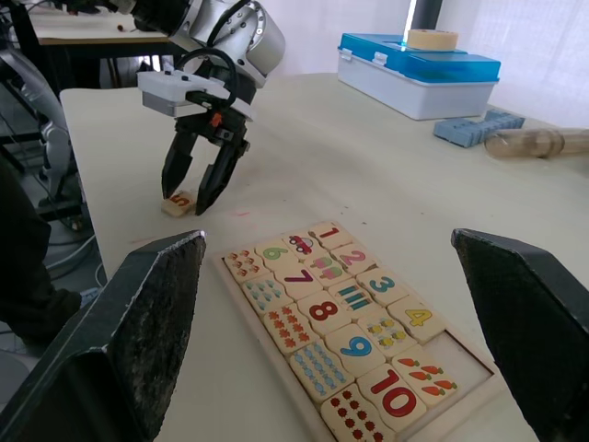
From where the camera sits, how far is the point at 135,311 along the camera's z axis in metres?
0.06

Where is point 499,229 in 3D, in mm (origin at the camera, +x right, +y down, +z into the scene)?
(209, 10, 365)

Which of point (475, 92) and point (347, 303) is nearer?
point (347, 303)

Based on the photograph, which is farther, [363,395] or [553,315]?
[363,395]

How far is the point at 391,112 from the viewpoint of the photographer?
0.65m

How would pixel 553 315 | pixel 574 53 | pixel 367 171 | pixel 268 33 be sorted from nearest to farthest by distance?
pixel 553 315 → pixel 268 33 → pixel 367 171 → pixel 574 53

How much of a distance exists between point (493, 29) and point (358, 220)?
2.470 ft

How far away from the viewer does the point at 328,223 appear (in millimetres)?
352

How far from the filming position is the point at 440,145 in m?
0.54

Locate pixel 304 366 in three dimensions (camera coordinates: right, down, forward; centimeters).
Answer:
(0.6, 9.2, 22.6)

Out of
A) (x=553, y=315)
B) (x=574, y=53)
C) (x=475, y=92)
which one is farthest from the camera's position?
(x=574, y=53)

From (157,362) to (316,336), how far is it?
187mm

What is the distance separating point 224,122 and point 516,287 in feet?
0.95

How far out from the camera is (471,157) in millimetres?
513

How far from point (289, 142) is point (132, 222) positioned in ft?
0.84

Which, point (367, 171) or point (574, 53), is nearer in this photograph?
point (367, 171)

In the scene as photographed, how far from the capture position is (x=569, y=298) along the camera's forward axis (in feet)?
0.20

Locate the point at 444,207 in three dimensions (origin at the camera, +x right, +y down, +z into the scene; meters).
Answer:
(0.164, -0.014, 0.395)

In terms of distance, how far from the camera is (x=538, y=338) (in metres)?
0.07

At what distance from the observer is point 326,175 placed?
0.44 meters

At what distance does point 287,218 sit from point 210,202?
80 mm

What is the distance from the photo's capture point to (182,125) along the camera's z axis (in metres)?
0.33
